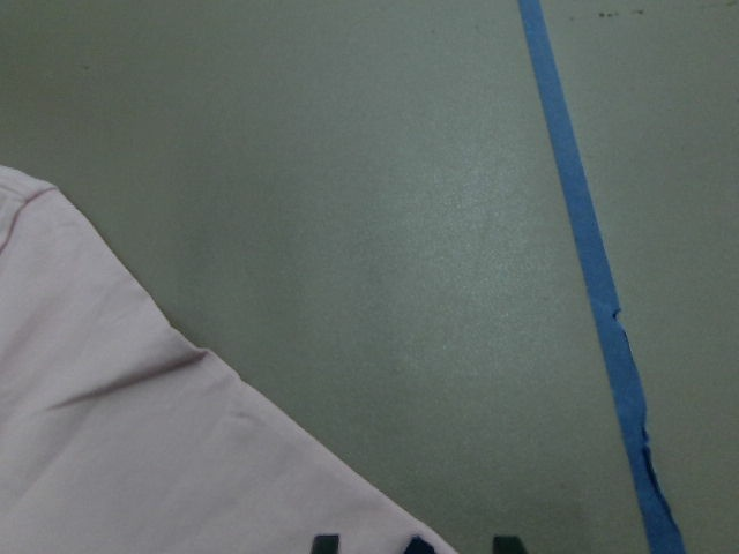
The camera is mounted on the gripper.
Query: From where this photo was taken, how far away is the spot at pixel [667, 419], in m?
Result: Approximately 0.171 m.
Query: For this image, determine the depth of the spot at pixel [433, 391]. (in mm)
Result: It's 180 mm away.
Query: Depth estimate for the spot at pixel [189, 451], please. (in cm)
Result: Approximately 17.6 cm.
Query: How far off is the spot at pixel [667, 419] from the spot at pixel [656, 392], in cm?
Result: My estimate is 0.9 cm.
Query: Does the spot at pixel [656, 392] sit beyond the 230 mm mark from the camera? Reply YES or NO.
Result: NO
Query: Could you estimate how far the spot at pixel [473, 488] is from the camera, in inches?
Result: Somewhere near 6.5 in.
